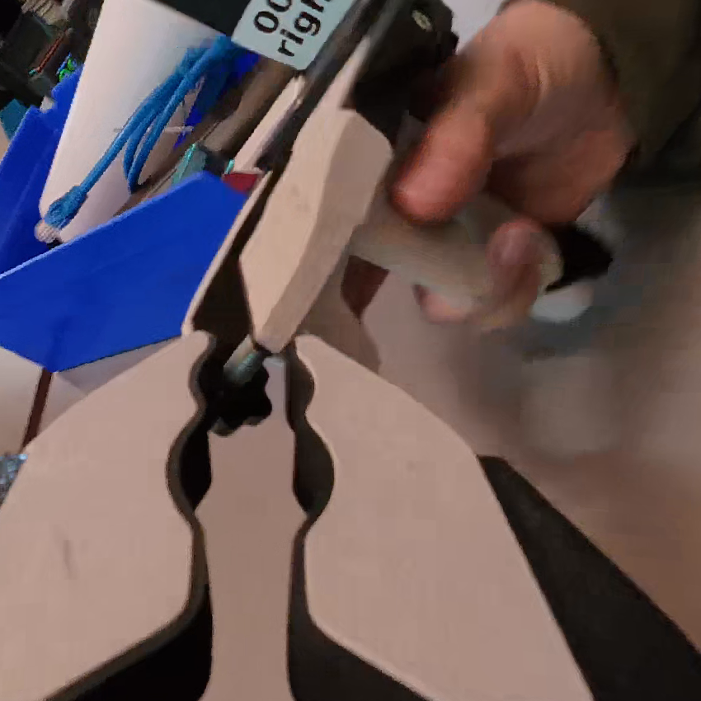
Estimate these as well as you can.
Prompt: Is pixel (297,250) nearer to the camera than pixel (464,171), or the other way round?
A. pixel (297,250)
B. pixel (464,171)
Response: A

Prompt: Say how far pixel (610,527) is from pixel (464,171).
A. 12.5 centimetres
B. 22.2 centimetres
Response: A

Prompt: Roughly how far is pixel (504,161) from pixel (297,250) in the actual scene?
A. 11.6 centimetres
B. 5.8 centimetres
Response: A

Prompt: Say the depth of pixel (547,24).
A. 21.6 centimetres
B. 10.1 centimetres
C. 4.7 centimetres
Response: A

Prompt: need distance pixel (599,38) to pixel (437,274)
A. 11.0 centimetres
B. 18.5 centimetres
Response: A

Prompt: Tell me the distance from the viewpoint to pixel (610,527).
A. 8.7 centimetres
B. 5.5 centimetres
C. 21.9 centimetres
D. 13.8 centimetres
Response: C

